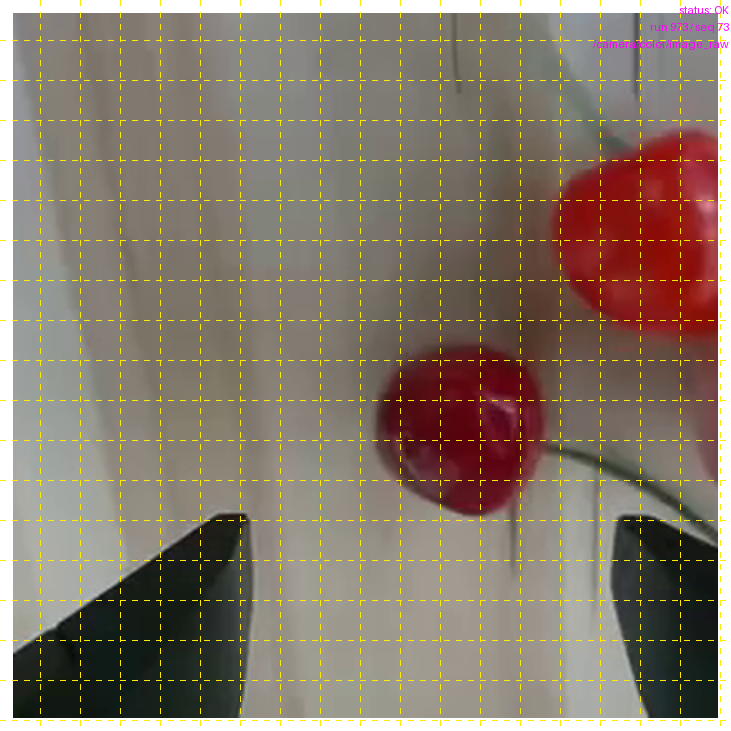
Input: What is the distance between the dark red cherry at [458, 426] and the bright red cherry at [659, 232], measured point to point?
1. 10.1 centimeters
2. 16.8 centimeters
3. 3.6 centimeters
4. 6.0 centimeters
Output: 3.
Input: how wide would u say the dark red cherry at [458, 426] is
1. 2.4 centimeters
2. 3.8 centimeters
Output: 1.
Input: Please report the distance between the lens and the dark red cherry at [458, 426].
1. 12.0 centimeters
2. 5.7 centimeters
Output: 1.
